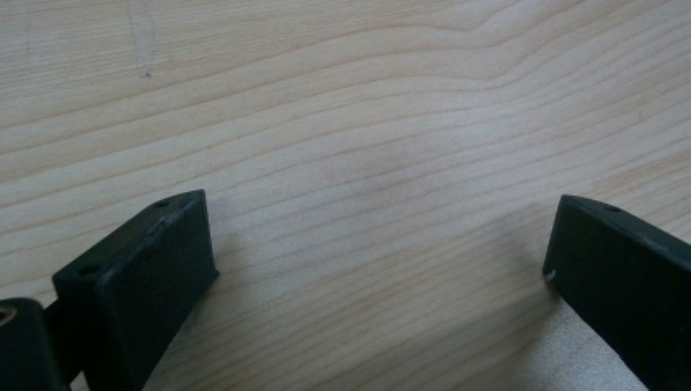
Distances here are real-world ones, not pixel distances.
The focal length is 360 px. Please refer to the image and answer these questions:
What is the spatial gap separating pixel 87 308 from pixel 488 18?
0.512 ft

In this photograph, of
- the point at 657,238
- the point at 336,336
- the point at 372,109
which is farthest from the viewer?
the point at 372,109

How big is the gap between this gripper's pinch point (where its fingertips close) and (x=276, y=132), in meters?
0.043

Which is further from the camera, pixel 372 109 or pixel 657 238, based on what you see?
pixel 372 109

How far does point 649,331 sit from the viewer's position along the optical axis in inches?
2.47

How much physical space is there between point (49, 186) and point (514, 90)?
0.509ft

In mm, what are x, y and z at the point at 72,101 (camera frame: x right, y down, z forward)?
(-94, -33, 121)

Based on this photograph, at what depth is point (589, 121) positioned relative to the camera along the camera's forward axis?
0.119 m

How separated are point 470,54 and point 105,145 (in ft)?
0.429

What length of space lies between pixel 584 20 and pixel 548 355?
129 millimetres

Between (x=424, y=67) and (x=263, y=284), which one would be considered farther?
(x=424, y=67)

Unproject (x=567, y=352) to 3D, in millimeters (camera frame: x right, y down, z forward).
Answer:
(57, 40, 90)

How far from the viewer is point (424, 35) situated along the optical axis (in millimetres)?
135

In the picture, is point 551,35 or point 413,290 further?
point 551,35

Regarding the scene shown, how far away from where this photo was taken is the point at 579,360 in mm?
89

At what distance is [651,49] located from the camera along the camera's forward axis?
0.436 feet

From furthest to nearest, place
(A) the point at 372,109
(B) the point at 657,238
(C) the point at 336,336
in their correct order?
(A) the point at 372,109 > (C) the point at 336,336 > (B) the point at 657,238

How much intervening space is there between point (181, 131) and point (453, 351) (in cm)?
10.5

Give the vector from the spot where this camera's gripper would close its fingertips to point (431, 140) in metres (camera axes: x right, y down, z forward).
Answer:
(0.018, -0.025, 0.002)

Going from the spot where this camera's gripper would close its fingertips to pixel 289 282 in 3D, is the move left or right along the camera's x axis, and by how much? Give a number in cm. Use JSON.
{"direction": "left", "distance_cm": 2.5}

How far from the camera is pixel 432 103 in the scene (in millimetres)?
122

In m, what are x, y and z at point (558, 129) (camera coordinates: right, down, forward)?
(0.071, -0.022, 0.118)

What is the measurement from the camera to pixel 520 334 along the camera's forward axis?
0.299 ft

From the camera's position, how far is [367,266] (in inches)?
3.87

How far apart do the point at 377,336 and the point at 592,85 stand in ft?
0.380

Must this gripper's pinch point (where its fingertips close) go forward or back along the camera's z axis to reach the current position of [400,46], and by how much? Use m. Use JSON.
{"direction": "forward", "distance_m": 0.019}

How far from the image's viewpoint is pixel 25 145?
114 millimetres
